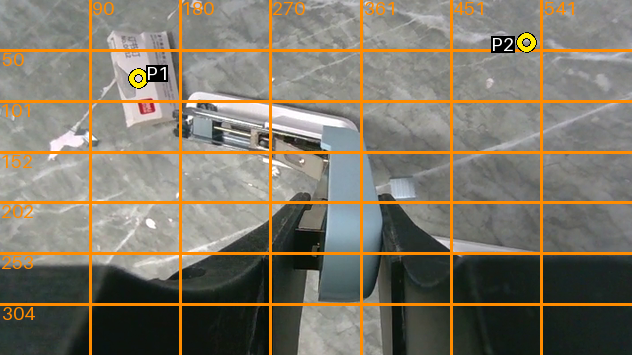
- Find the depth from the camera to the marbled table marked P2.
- 19.8 centimeters
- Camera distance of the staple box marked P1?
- 22.2 centimeters
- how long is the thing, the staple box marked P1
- 5.3 centimeters
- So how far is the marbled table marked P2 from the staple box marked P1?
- 21.5 centimeters
